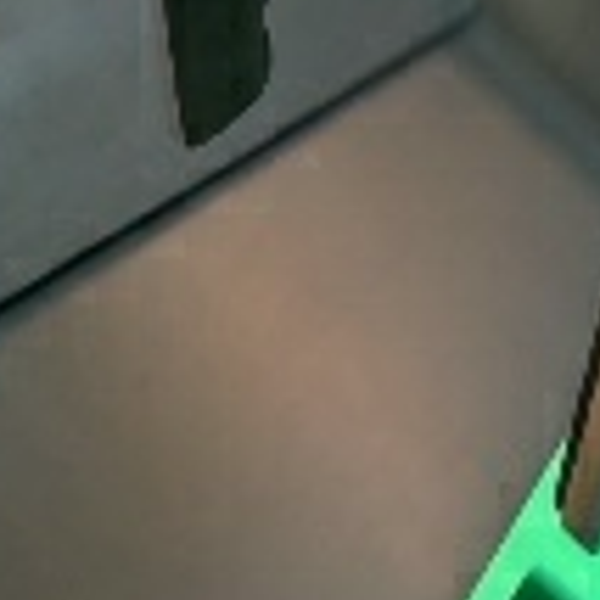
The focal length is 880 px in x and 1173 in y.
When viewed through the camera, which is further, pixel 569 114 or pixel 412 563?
pixel 569 114

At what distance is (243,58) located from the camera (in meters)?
0.167

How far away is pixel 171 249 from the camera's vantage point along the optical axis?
459 mm

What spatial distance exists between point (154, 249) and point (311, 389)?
0.101 m

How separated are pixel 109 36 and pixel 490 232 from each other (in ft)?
0.714

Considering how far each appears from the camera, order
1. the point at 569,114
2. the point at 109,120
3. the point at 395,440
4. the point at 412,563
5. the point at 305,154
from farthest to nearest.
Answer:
the point at 569,114
the point at 305,154
the point at 109,120
the point at 395,440
the point at 412,563

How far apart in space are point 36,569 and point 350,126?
0.271m

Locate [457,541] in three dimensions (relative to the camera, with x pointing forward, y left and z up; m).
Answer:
(0.387, -0.071, -0.082)

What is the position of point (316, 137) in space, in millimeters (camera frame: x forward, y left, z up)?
(519, -10, 69)

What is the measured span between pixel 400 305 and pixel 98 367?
0.507 feet

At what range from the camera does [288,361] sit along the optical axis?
430mm

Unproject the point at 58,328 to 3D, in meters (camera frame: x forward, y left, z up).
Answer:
(0.425, 0.114, -0.011)

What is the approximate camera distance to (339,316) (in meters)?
0.449

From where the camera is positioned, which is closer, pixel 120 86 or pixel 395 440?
pixel 395 440

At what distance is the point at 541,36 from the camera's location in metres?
0.569

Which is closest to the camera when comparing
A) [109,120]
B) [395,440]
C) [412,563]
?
[412,563]

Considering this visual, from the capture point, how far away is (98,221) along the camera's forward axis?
44.6cm

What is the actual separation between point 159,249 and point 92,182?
1.61 inches

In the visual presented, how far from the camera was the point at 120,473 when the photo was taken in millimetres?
386

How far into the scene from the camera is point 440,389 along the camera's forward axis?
43.2cm

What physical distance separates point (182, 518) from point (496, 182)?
0.250 metres

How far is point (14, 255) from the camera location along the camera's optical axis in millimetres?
423
